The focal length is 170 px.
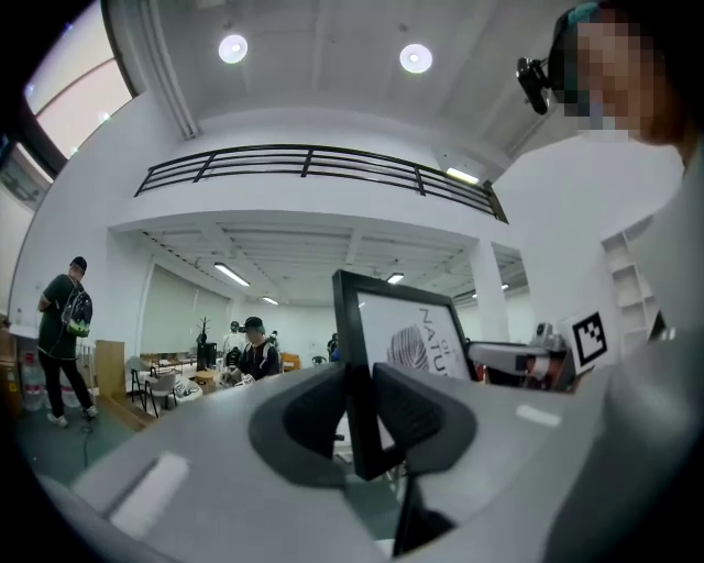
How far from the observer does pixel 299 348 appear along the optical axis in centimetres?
548.4

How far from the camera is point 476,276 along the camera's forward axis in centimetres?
174.1

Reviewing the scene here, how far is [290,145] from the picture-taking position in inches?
80.84

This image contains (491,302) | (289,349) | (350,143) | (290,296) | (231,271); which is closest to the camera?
(491,302)

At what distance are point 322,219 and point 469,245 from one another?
1884 mm

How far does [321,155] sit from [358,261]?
5.867 ft

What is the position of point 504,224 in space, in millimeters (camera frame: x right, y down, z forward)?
(2339, -826, 2022)

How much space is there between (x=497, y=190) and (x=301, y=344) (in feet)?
22.254

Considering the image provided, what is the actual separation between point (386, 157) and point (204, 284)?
497.8 cm

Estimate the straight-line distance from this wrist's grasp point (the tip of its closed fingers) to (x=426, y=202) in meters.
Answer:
2.202

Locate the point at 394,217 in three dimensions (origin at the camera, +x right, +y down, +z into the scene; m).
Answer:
(0.418, -0.659, 1.726)

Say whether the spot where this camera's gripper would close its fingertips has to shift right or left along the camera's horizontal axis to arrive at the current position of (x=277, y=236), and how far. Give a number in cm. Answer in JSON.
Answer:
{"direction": "left", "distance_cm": 110.3}

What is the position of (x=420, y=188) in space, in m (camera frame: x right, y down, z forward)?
(0.944, -1.300, 2.160)

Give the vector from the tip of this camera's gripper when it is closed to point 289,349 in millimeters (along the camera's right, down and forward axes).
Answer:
(-2401, 2553, 5312)

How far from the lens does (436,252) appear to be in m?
2.652

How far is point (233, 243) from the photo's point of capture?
219.0cm

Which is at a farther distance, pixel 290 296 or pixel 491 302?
pixel 290 296

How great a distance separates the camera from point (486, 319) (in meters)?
1.539

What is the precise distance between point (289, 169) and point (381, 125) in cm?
202.5

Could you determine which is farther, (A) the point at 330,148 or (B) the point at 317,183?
(A) the point at 330,148

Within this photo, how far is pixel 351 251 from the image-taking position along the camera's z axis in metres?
2.383

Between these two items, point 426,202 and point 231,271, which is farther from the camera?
point 231,271

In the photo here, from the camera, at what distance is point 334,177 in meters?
1.924

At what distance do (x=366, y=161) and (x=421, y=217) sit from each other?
1.295m

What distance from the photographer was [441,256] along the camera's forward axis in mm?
2783

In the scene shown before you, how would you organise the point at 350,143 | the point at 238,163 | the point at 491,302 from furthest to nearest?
the point at 350,143, the point at 238,163, the point at 491,302

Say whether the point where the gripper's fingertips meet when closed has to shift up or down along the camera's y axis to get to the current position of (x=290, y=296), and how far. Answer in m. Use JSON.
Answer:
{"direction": "down", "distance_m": 0.510}
